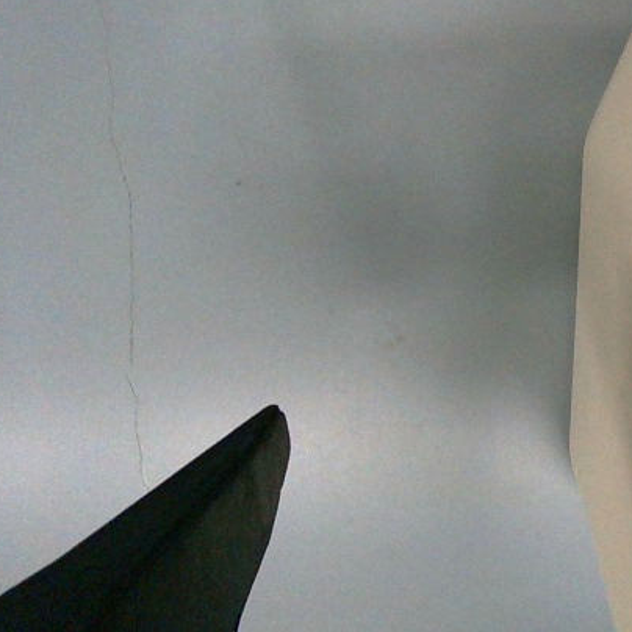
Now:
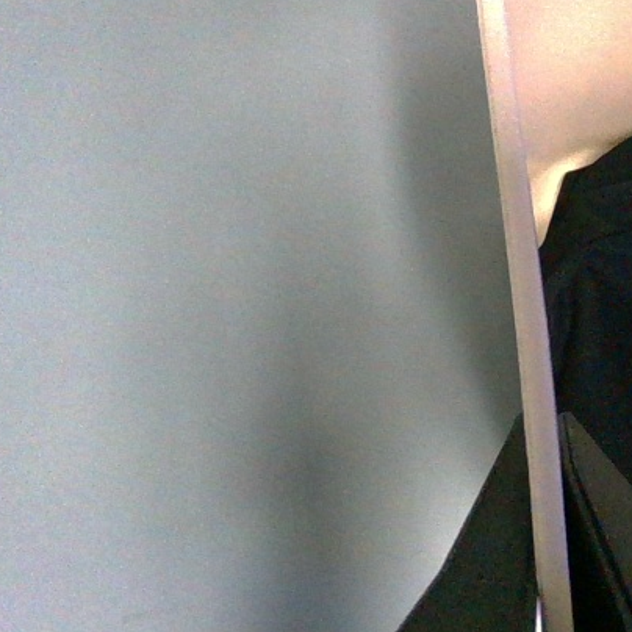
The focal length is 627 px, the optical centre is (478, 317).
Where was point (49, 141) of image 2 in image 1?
out of view
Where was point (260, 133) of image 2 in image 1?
out of view
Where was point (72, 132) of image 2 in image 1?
out of view
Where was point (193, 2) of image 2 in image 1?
out of view
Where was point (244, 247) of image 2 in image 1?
out of view
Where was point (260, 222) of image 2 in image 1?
out of view
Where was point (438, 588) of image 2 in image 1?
on the gripper
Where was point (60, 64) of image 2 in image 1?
out of view
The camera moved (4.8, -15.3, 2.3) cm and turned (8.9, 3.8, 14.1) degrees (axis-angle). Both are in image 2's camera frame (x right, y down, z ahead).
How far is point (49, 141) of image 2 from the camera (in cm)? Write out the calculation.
In image 1: out of view, so can't triangulate
Estimated depth ≈ 29.2 cm
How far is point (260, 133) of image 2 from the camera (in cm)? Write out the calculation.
In image 1: out of view, so can't triangulate
Estimated depth ≈ 29.5 cm
